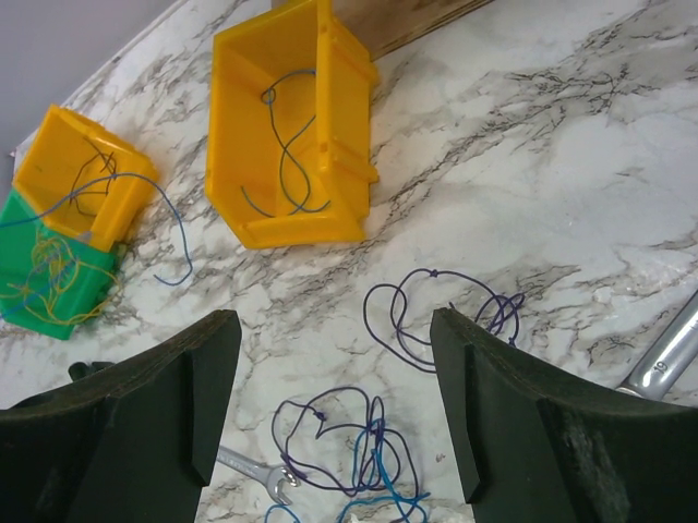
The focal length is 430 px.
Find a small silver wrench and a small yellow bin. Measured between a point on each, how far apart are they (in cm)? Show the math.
Small silver wrench: pixel (273, 476), depth ≈ 35.2 cm
Small yellow bin: pixel (299, 37), depth ≈ 34.7 cm
Offset in the image plane ≈ 36.2 cm
Depth offset = 35.2 − 34.7 = 0.5 cm
Total distance = √(offset in the image plane² + depth offset²) = √(36.2² + 0.5²) = 36.2 cm
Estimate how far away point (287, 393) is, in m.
0.363
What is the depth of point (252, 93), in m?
0.382
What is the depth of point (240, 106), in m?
0.370
